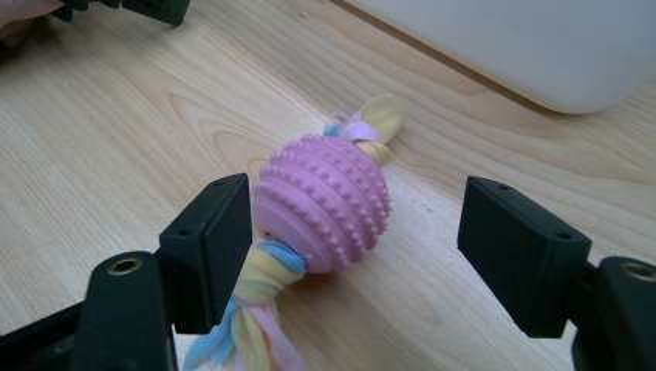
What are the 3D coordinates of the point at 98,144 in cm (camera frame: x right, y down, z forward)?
(-13.7, -2.4, 19.9)

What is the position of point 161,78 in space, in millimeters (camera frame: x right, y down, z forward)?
(-109, -71, 220)

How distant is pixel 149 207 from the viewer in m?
0.18

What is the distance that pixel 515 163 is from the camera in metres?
0.18

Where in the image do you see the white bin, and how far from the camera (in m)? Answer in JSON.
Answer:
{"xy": [534, 47], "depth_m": 0.164}

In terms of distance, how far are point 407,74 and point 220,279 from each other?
7.11 inches

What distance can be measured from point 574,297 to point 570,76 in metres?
0.14

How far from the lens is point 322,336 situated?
0.485 feet

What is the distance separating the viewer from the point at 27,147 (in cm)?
20.1

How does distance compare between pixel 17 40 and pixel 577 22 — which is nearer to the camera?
pixel 577 22

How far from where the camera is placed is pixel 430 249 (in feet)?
0.53

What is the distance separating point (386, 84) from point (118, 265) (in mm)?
182

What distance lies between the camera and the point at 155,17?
227 millimetres

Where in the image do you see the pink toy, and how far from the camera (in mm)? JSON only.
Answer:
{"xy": [324, 203], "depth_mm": 118}

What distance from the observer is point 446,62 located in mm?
215

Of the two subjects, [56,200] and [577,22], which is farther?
[56,200]

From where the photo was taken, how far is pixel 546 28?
0.504ft

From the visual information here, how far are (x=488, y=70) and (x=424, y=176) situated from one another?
0.07 m

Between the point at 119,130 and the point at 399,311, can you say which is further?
the point at 119,130
